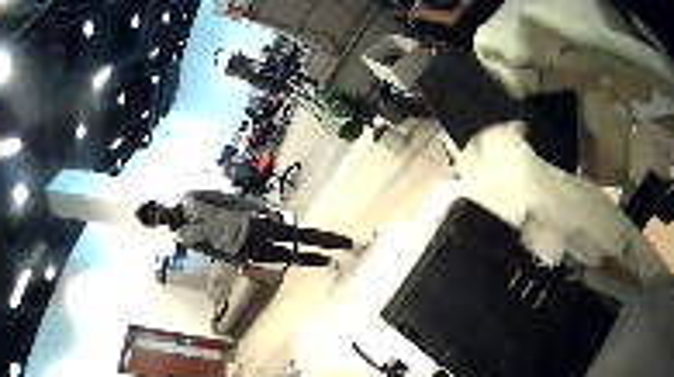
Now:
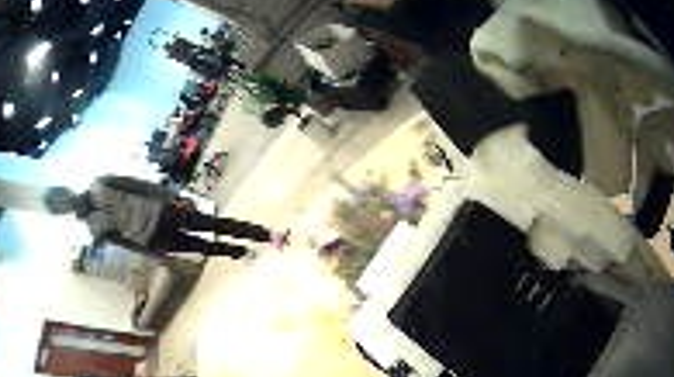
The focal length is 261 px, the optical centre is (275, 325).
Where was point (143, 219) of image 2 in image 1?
[233, 231]
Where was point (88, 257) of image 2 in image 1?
[170, 267]
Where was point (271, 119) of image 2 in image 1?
[348, 132]
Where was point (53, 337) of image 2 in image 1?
[136, 340]
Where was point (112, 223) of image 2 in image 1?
[202, 234]
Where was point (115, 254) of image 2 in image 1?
[196, 264]
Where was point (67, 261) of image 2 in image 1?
[150, 270]
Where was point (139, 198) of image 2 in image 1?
[228, 211]
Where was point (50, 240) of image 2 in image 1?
[132, 251]
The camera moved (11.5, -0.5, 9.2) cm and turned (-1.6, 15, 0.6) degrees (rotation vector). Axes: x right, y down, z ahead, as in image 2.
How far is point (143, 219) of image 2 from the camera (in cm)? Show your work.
Match in image 1: (233, 231)
Lens distortion: too large to triangulate
Depth ≈ 157.8 cm
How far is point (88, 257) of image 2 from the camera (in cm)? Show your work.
Match in image 1: (170, 267)
Lens distortion: too large to triangulate
Depth ≈ 356.6 cm
